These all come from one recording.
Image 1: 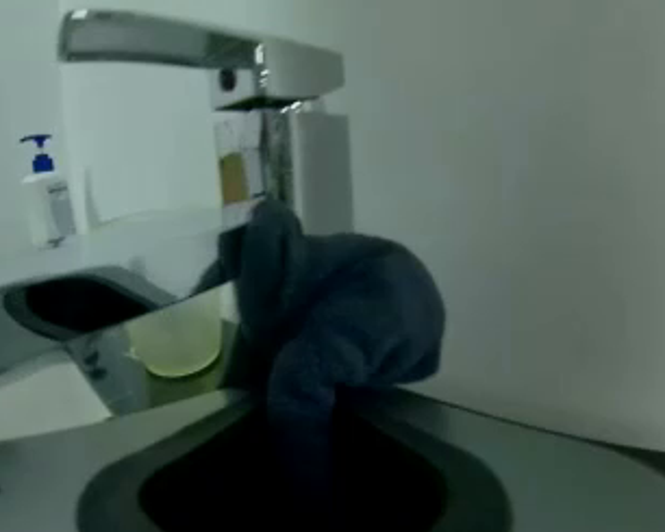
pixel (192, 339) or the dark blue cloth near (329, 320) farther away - pixel (192, 339)
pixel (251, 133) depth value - 4.1in
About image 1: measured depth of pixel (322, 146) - 4.5in
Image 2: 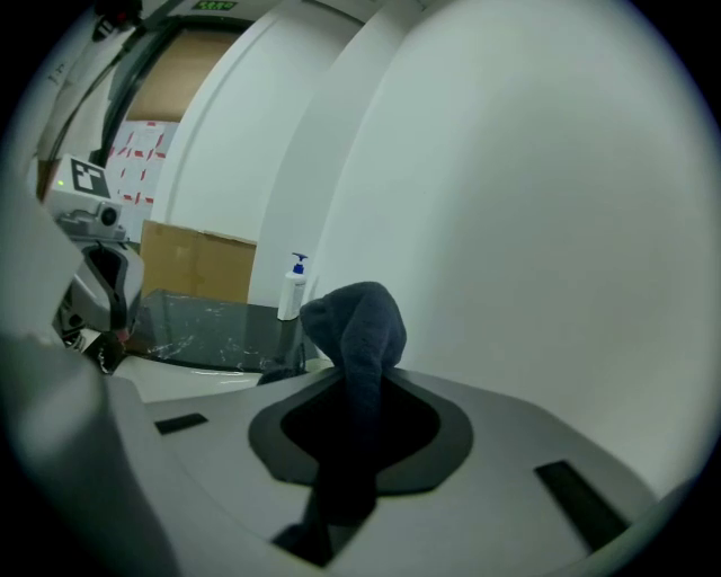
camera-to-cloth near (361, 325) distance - 4.0in
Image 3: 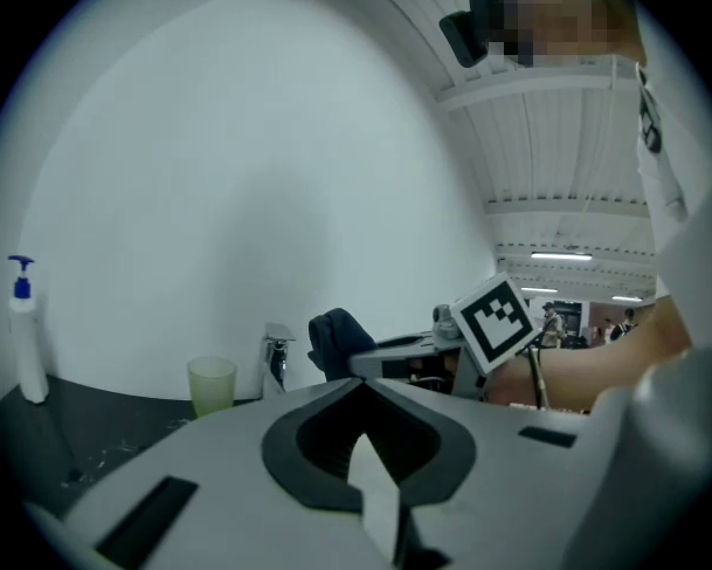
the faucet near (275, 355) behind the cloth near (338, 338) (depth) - 3.4in
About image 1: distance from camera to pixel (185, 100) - 9.6in
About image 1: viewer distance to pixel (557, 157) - 4.9in
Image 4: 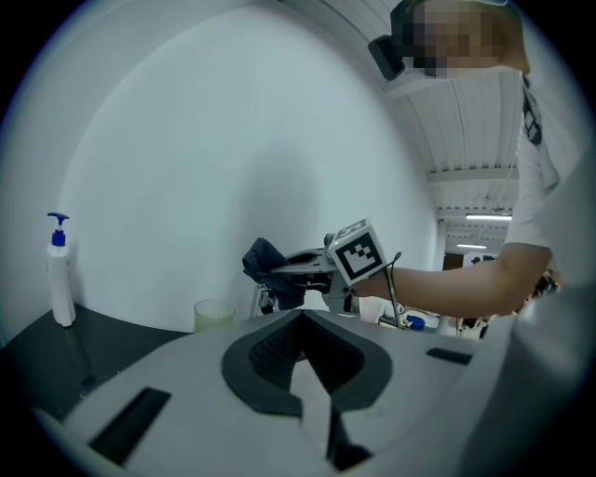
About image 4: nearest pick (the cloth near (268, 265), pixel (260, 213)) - the cloth near (268, 265)
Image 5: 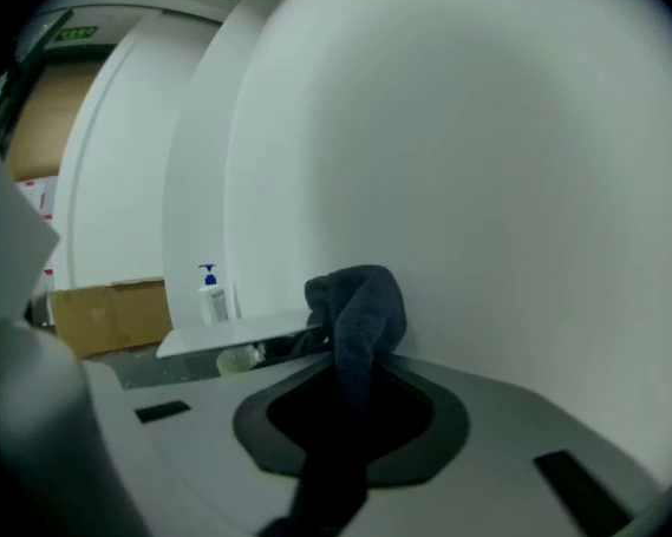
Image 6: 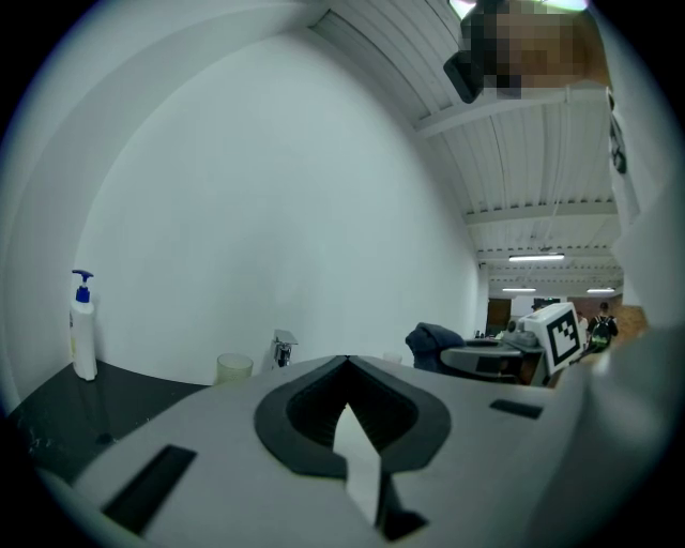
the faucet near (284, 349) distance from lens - 13.7in
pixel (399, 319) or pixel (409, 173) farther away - pixel (409, 173)
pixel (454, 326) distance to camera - 60.9in
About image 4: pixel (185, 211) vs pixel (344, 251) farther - pixel (185, 211)
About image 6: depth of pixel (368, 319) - 25.6in
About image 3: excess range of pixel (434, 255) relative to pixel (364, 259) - 12.6in
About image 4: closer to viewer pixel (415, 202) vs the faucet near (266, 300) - the faucet near (266, 300)
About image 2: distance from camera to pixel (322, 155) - 19.4in
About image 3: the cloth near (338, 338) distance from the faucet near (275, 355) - 6.3in
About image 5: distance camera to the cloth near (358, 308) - 3.9in
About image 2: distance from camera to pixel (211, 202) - 24.4in
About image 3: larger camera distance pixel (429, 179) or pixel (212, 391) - pixel (429, 179)
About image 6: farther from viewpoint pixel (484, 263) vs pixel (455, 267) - pixel (484, 263)
